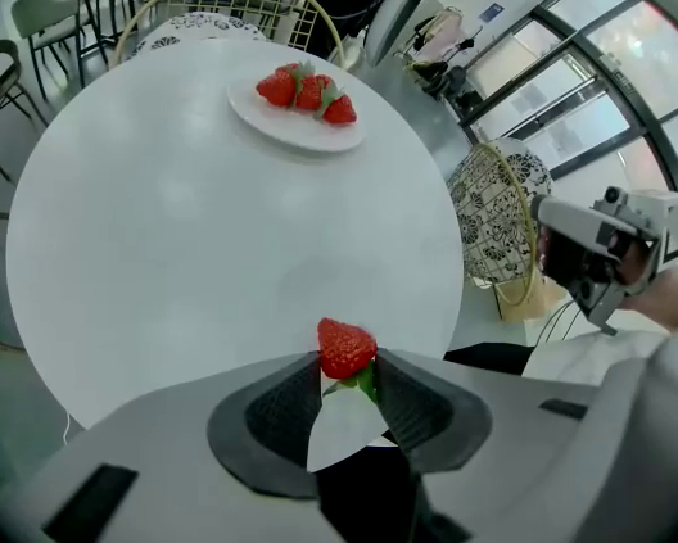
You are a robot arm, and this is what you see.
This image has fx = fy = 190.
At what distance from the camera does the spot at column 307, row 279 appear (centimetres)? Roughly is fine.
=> around 13 cm
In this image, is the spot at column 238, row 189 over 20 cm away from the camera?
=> no
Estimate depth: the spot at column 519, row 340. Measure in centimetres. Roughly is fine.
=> around 178 cm
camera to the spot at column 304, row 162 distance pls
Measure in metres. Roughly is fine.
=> around 0.15 m
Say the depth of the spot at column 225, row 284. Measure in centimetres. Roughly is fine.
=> around 10 cm
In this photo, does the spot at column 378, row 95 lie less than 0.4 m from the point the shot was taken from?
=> yes
